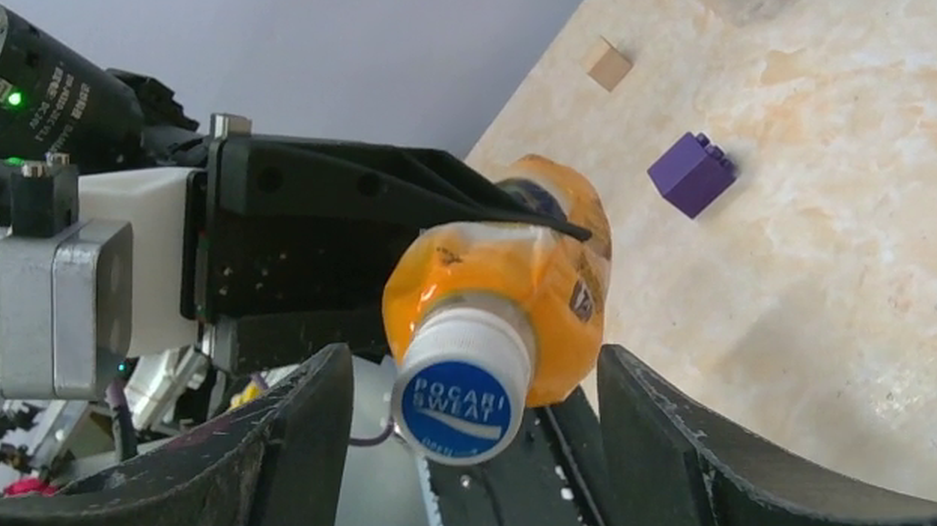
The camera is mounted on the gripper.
Q: Forward distance along the tool axis, fingertips to the purple cube @ (694, 172) in cm? Format: JSON
A: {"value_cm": 22.7}
Q: Which way is the orange bottle @ (495, 292) from the fingertips, left or right, and how far in cm? Format: JSON Positive means right.
A: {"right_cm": 0.4}
Q: How far left or right should I steer the arm to line up with the purple cube @ (694, 172) in cm? Format: JSON Positive means right.
A: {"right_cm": 13.0}
Q: How far do I shift left or right to line up with the white-blue cap @ (459, 391) in cm? Format: JSON Use signs: + is right.
A: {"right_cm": -0.4}
Q: What's the depth of the orange bottle @ (495, 292) in this frame in cm? Format: JSON
A: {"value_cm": 17.2}
